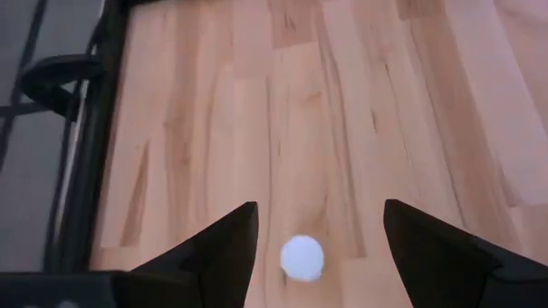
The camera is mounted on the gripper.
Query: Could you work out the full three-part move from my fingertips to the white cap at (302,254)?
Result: Left 4 millimeters / down 60 millimeters / forward 55 millimeters
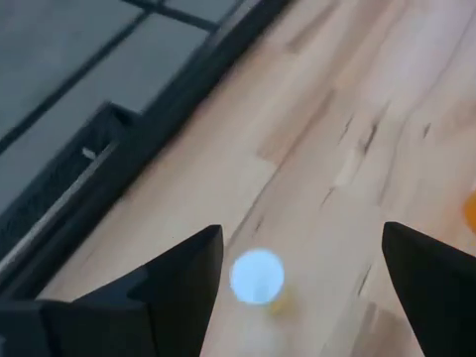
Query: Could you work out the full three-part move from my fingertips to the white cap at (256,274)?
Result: Left 18 millimeters / down 39 millimeters / forward 33 millimeters
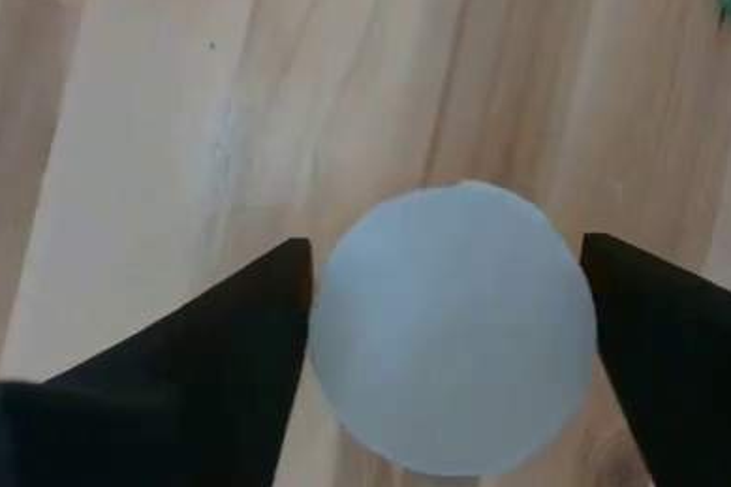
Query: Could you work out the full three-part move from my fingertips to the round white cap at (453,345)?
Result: Right 0 millimeters / down 4 millimeters / back 18 millimeters
